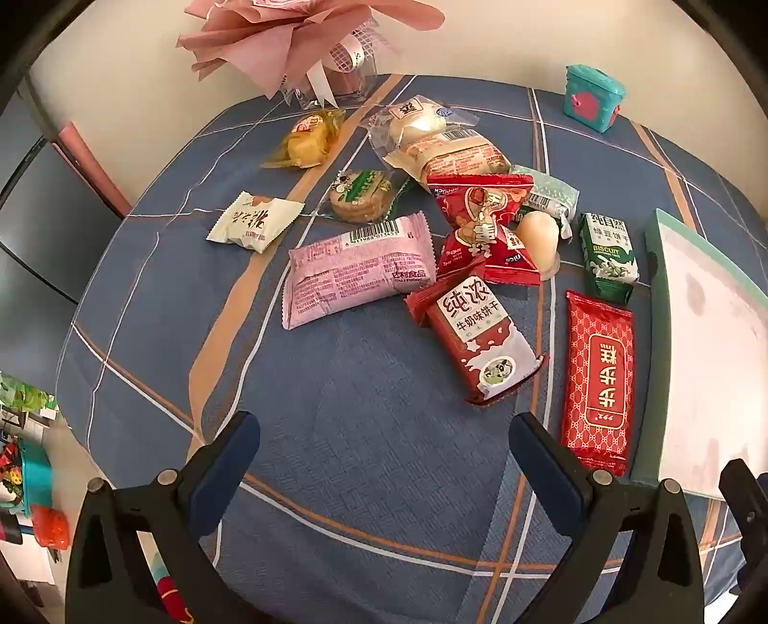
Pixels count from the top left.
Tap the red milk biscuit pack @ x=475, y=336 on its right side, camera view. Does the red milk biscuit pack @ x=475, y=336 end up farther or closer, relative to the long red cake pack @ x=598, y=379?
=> farther
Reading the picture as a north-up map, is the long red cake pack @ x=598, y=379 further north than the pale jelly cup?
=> no
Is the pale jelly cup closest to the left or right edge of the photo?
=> right
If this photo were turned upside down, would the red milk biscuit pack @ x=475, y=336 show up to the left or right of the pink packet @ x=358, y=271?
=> left
